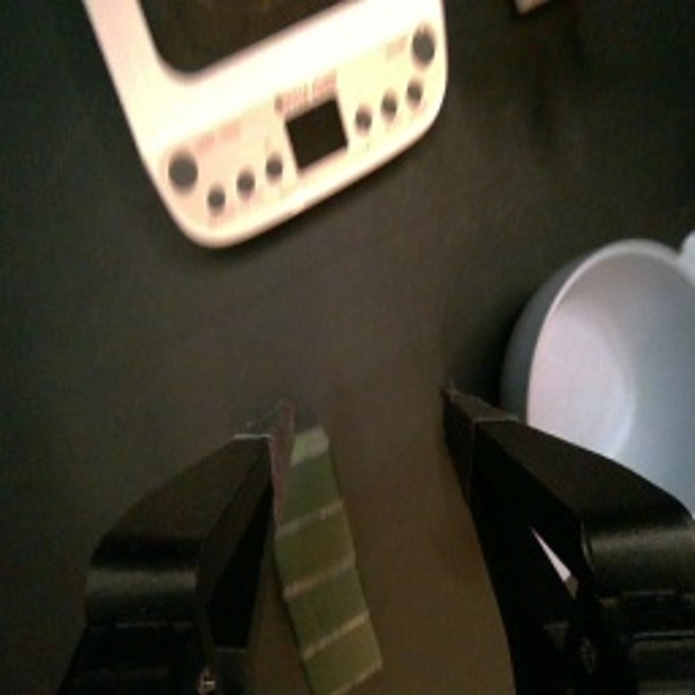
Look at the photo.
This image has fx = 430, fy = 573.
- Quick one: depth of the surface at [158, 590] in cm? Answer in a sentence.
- The z-distance from the camera to the surface at [158, 590] is 6.9 centimetres.
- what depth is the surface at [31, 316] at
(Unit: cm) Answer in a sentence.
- As far as I can tell, the surface at [31, 316] is 21.9 centimetres from the camera.
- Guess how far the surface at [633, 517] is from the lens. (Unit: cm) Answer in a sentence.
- The distance from the camera to the surface at [633, 517] is 7.3 centimetres.
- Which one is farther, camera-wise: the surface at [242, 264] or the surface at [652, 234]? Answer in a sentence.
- Of the surface at [242, 264] and the surface at [652, 234], the camera is farther from the surface at [652, 234].
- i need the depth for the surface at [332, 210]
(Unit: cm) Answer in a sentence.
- The surface at [332, 210] appears at a camera distance of 25.2 centimetres.
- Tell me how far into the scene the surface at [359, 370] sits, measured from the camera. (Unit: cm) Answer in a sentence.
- The photo places the surface at [359, 370] at a depth of 25.6 centimetres.
